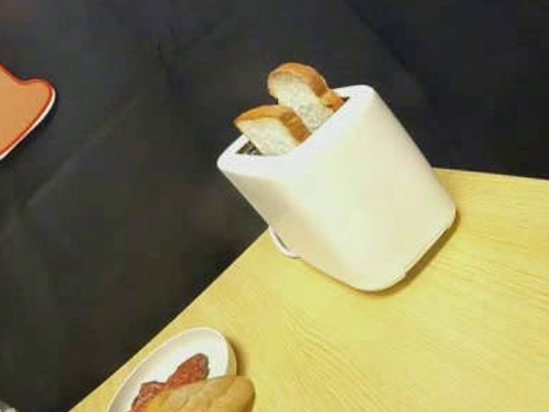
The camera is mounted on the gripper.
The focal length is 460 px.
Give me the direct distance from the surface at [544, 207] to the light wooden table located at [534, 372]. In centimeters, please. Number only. 15.2
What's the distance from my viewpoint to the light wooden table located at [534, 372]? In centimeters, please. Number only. 21.2
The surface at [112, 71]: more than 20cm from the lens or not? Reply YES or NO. YES.
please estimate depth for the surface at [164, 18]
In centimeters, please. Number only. 59.5
